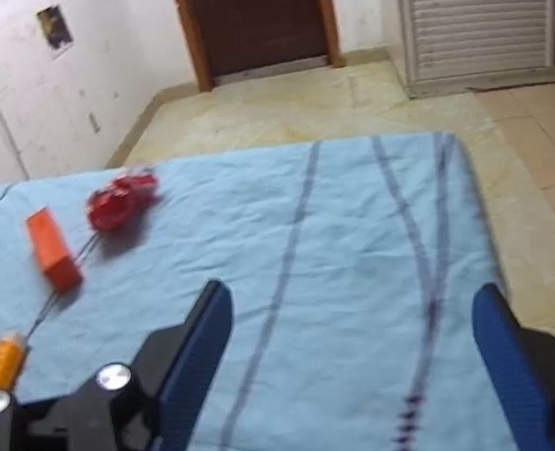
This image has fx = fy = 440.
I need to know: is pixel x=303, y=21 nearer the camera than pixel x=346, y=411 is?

no

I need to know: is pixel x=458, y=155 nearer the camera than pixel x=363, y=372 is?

no

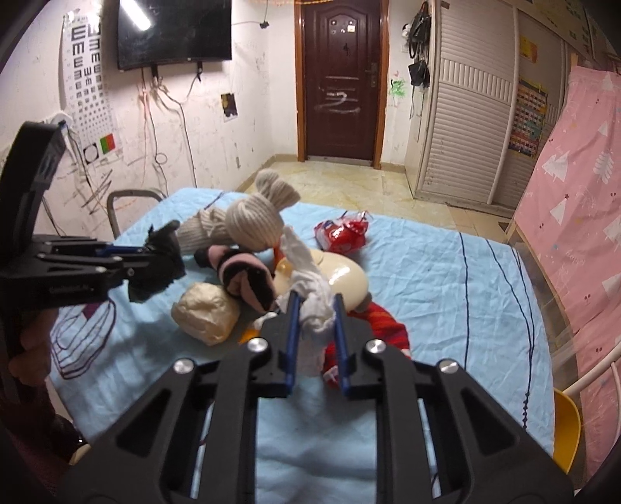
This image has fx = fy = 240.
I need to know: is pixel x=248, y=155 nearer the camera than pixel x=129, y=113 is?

no

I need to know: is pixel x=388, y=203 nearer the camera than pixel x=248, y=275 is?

no

